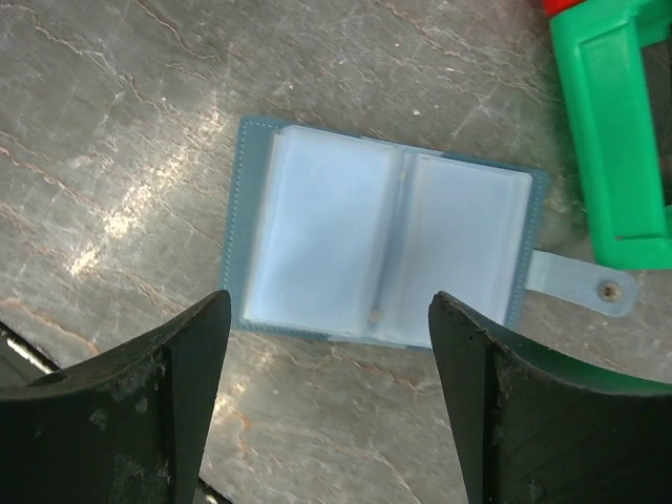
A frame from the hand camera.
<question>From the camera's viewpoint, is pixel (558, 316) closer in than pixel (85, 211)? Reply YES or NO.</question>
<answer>NO</answer>
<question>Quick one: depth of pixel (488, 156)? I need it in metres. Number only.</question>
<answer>0.214</answer>
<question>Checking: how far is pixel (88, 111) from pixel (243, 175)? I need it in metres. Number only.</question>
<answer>0.077</answer>
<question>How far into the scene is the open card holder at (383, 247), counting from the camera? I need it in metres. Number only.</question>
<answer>0.204</answer>
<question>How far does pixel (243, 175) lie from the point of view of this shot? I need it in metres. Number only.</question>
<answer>0.200</answer>
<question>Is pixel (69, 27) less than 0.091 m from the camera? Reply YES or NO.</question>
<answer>NO</answer>
